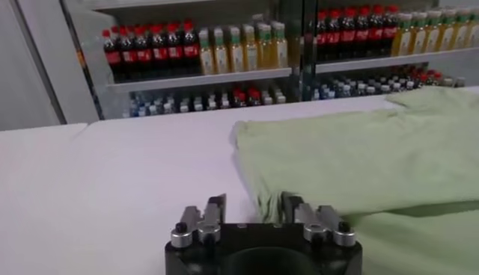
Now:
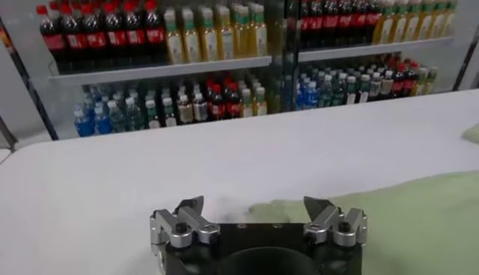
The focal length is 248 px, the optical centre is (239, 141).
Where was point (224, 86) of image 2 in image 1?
[248, 94]
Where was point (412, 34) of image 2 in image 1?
[432, 46]
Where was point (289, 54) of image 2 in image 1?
[307, 65]
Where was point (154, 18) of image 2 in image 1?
[190, 36]
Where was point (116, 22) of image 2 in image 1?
[160, 40]
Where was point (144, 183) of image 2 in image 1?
[171, 142]
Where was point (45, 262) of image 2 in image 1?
[110, 175]
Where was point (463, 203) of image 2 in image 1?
[393, 158]
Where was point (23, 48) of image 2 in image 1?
[91, 63]
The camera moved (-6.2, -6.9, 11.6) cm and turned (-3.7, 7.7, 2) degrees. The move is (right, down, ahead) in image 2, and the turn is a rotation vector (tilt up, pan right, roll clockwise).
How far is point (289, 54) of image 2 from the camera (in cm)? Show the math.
In image 1: (307, 65)
Lens distortion: small
With the camera's turn undone = (307, 65) rotated by (3.7, -7.7, -2) degrees = (270, 48)
Parallax in x = 270 - 289 = -19 px
Pixels from centre = 270 - 239 = 31 px
Depth = (focal length * move right - pixels from centre * move ahead) / parallax = (248 * (-6.2) - 31 * 11.6) / (-19) = (-1537.6 - 359.6) / (-19) = -1897.2 / (-19) = 99.9 cm
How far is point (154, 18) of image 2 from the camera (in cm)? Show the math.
In image 1: (190, 36)
Lens distortion: small
With the camera's turn undone = (190, 36) rotated by (3.7, -7.7, -2) degrees = (148, 15)
Parallax in x = 148 - 154 = -6 px, too small to triangulate
Depth by eye ~ 94.6 cm
